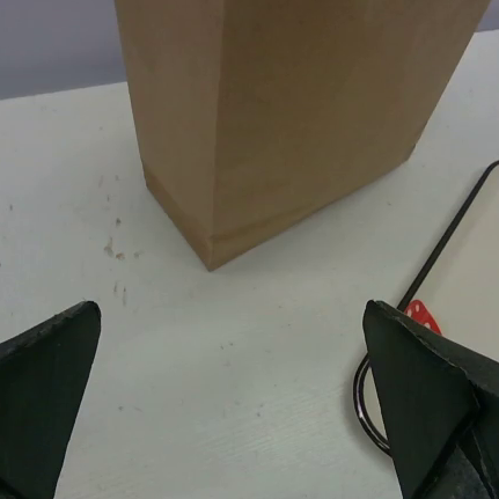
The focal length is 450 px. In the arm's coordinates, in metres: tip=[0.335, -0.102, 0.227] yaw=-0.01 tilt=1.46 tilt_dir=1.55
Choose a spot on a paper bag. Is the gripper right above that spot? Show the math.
Paper bag: at (287, 75)
Spot straight below the gripper: (237, 440)
Error right in the image ~ 0.023 m
Error up in the image ~ 0.151 m
Image right, in the arm's axes = (cos(yaw), sin(yaw)) = (cos(-0.01), sin(-0.01)) = (1.000, -0.010)
Image up, in the arm's axes = (-sin(yaw), cos(yaw)) = (0.010, 1.000)
Move = error right * image right + error up * image up = 0.023 * (1.000, -0.010) + 0.151 * (0.010, 1.000) = (0.025, 0.151) m
New position = tip + move = (0.335, -0.102) + (0.025, 0.151) = (0.360, 0.049) m
Distance to move = sqrt(0.025**2 + 0.151**2) = 0.153 m
Lined up (within 0.02 m)? 0.153 >= 0.02, so no
